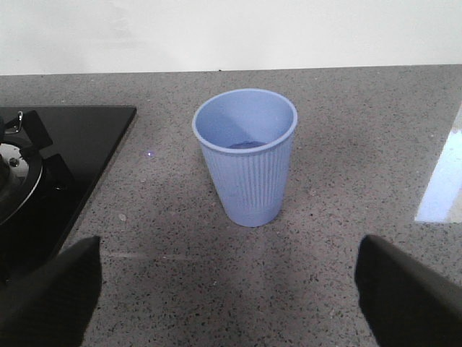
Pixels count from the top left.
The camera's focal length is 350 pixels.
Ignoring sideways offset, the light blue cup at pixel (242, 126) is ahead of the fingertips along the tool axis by 22 cm.
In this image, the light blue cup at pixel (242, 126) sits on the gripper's right.
